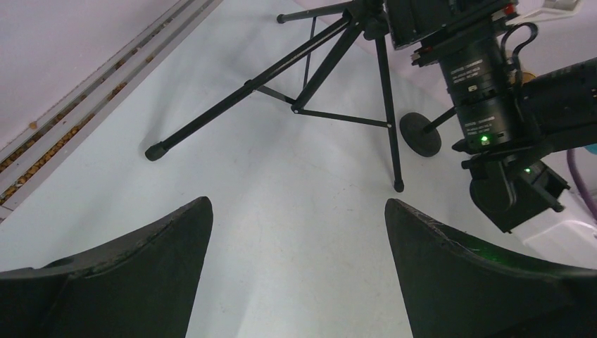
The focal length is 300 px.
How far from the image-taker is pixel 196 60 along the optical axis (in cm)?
50.0

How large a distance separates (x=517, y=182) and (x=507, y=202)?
0.91 inches

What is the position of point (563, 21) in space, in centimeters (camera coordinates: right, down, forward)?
(52.0, -29.4, 59.3)

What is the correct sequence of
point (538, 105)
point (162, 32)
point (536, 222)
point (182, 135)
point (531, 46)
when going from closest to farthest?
point (538, 105) → point (536, 222) → point (182, 135) → point (162, 32) → point (531, 46)

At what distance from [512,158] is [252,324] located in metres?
0.341

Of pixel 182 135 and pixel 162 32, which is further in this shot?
pixel 162 32

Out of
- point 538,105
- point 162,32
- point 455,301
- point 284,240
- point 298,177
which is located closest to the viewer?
point 455,301

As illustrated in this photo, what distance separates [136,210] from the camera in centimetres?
36.1

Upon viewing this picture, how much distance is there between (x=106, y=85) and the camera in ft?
1.471

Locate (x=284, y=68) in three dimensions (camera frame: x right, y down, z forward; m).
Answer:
(-0.020, -0.125, 0.371)

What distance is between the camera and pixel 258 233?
417 millimetres

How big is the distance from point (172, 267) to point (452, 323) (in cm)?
9.0

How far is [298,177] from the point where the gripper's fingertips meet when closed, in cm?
34.0

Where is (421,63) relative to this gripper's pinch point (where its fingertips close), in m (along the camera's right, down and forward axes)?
(0.132, -0.133, 0.175)

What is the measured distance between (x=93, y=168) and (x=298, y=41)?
466mm

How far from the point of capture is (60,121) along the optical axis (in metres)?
0.403

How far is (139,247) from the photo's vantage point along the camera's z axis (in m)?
0.086

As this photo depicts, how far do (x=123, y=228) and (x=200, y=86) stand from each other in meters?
0.245

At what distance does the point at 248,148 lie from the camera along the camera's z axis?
47.0cm

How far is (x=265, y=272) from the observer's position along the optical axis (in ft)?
1.305

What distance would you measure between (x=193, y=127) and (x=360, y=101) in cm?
39.1

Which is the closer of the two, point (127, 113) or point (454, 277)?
point (454, 277)

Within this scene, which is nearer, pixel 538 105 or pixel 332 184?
pixel 538 105

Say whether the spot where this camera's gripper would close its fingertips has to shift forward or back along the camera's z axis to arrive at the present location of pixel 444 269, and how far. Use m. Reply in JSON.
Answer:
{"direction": "back", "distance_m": 0.061}

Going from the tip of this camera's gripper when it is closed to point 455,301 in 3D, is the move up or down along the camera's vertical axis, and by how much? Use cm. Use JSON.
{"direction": "down", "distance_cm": 1.8}

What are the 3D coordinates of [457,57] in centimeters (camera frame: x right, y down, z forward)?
(16.2, -11.6, 30.9)

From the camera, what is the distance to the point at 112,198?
35.5cm
